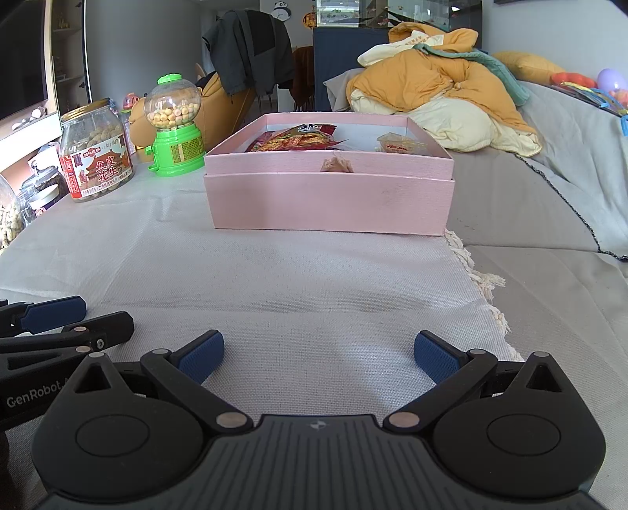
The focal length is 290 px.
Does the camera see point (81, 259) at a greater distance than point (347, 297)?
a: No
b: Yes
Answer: b
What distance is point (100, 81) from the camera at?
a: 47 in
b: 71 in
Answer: b
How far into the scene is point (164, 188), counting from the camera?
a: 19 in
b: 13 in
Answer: b
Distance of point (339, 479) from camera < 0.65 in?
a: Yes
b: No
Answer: b
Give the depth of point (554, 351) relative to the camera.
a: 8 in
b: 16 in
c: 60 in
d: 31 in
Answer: a
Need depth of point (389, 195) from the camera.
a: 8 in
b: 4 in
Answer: a
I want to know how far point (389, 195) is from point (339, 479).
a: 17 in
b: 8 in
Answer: b
